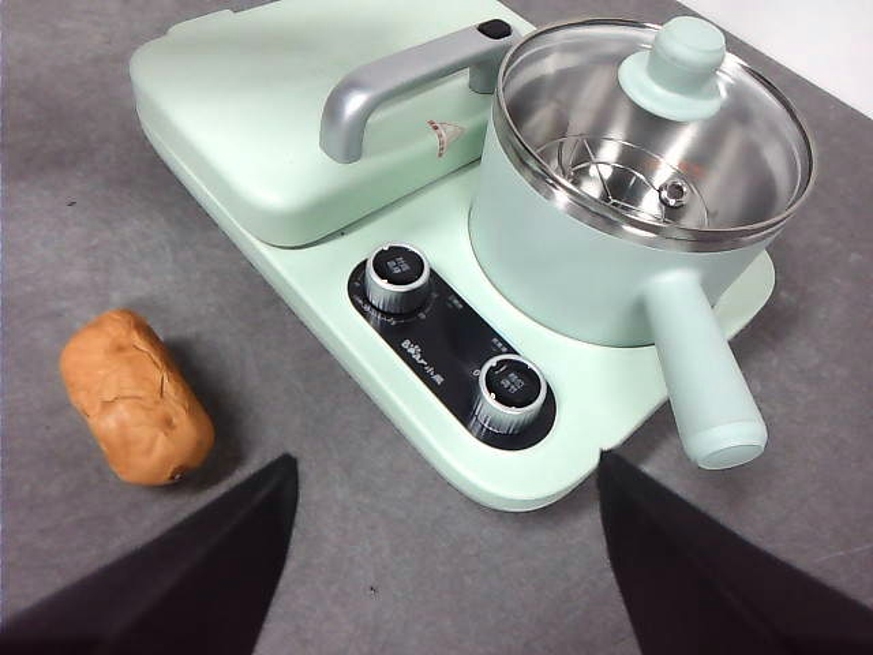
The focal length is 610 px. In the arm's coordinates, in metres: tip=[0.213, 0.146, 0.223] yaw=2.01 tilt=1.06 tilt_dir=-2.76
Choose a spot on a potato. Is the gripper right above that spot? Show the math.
Potato: at (153, 430)
Spot straight below the gripper: below the image
Error right in the image ≈ -0.120 m
Error up in the image ≈ 0.087 m
Image right, in the arm's axes = (cos(yaw), sin(yaw)) = (cos(2.01), sin(2.01)) = (-0.425, 0.905)
Image up, in the arm's axes = (-sin(yaw), cos(yaw)) = (-0.905, -0.425)
Move = error right × image right + error up × image up = -0.120 × (-0.425, 0.905) + 0.087 × (-0.905, -0.425) = (-0.028, -0.146) m
New position = tip + move = (0.213, 0.146) + (-0.028, -0.146) = (0.185, 0.000) m
Distance to move = √((-0.028)² + (-0.146)²) = 0.149 m
Lined up (within 0.02 m)? 0.149 ≥ 0.02, so no
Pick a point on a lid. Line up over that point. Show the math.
Lid: at (686, 150)
Spot straight below the gripper: below the image
Error right in the image ≈ 0.133 m
Error up in the image ≈ 0.225 m
Image right, in the arm's axes = (cos(yaw), sin(yaw)) = (cos(2.01), sin(2.01)) = (-0.425, 0.905)
Image up, in the arm's axes = (-sin(yaw), cos(yaw)) = (-0.905, -0.425)
Move = error right × image right + error up × image up = 0.133 × (-0.425, 0.905) + 0.225 × (-0.905, -0.425) = (-0.260, 0.025) m
New position = tip + move = (0.213, 0.146) + (-0.260, 0.025) = (-0.047, 0.171) m
Distance to move = √((-0.260)² + 0.025²) = 0.261 m
Lined up before moving (within 0.02 m)? 0.261 ≥ 0.02, so no
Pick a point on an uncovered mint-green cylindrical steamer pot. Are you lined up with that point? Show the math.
Uncovered mint-green cylindrical steamer pot: at (583, 228)
Spot straight below the gripper: below the image
Error right in the image ≈ 0.066 m
Error up in the image ≈ 0.152 m
Image right, in the arm's axes = (cos(yaw), sin(yaw)) = (cos(2.01), sin(2.01)) = (-0.425, 0.905)
Image up, in the arm's axes = (-sin(yaw), cos(yaw)) = (-0.905, -0.425)
Move = error right × image right + error up × image up = 0.066 × (-0.425, 0.905) + 0.152 × (-0.905, -0.425) = (-0.166, -0.005) m
New position = tip + move = (0.213, 0.146) + (-0.166, -0.005) = (0.047, 0.141) m
Distance to move = √((-0.166)² + (-0.005)²) = 0.166 m
Lined up (within 0.02 m)? 0.166 ≥ 0.02, so no
